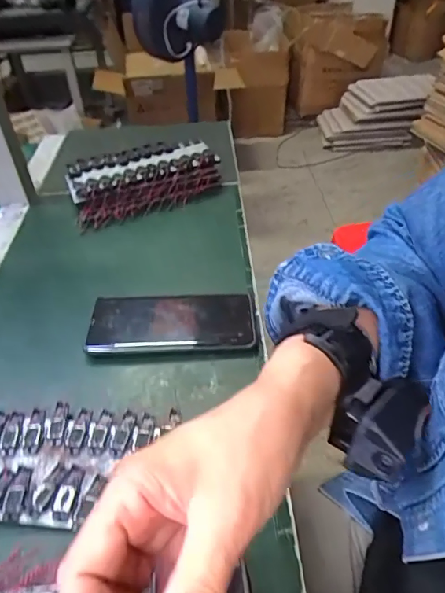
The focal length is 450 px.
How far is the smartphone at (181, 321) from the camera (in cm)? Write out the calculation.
Edge pixels: (89, 327), (254, 321)
Physical size across the view ≈ 16.5 cm
Apparent size = √((254 − 89)² + (327 − 321)²) = 165 px
Depth = focal length × physical size / apparent size = 450 × 16.5 / 165 = 45.0 cm
